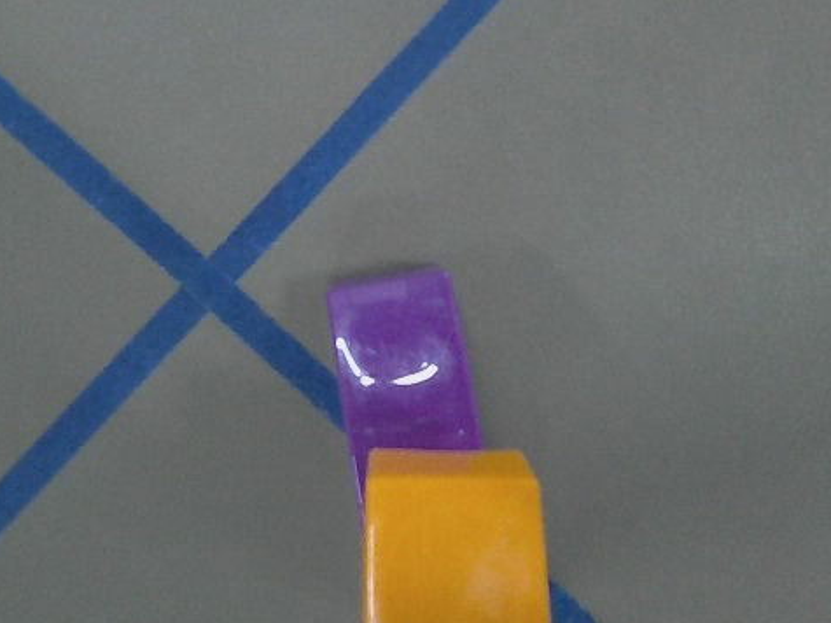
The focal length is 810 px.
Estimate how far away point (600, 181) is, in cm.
21.6
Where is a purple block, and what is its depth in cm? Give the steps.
Location: (401, 356)
Endpoints: (339, 394), (469, 371)
Apparent size = sqrt((469 - 339)^2 + (394 - 371)^2) = 132 px
Actual size ≈ 3.1 cm
Distance = focal length * actual size / apparent size = 810 * 3.1 / 132 = 19.0 cm
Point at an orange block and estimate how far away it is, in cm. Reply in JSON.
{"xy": [452, 559], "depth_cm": 13.8}
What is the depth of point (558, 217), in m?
0.22
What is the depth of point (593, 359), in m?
0.22
